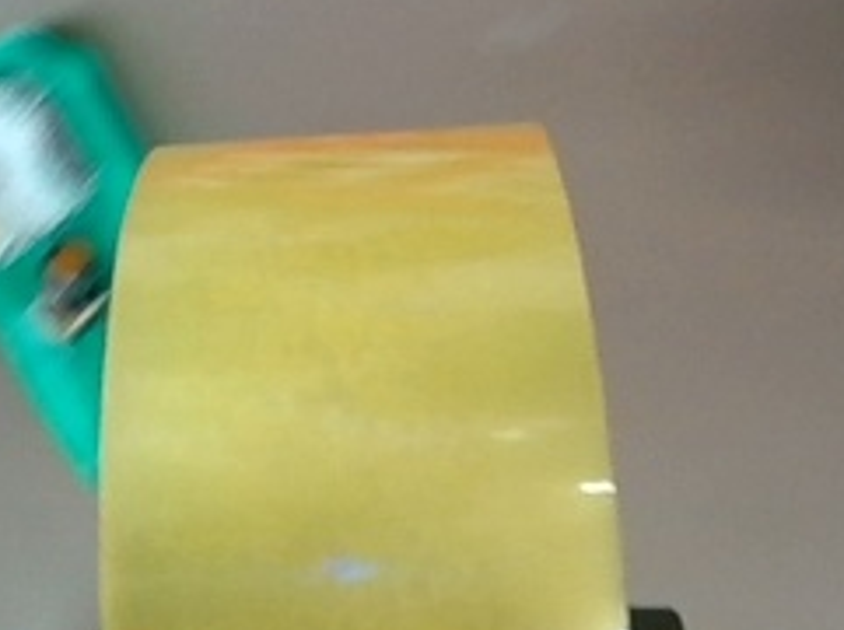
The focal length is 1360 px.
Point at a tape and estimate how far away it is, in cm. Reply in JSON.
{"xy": [362, 554], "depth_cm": 12.6}
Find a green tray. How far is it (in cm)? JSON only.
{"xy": [57, 372], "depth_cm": 94.5}
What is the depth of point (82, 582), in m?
1.203
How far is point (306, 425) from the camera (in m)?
0.130
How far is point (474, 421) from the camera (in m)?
0.131
